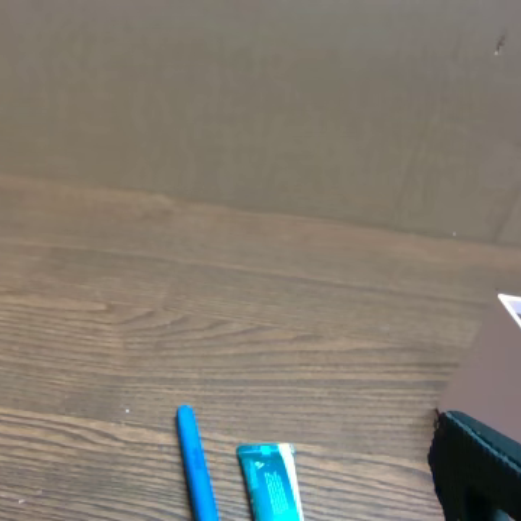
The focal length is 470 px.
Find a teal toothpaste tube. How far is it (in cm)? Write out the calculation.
Position in the image: (267, 460)
Edges: (246, 486), (296, 479)
Size in the image = sqrt((296 - 246)^2 + (486 - 479)^2) = 50 px
True size: about 2.9 cm
Depth = focal length * true size / size in the image = 470 * 2.9 / 50 = 27.3 cm
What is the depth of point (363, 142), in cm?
56.4
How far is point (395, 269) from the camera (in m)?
0.53
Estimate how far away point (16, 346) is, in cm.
34.1
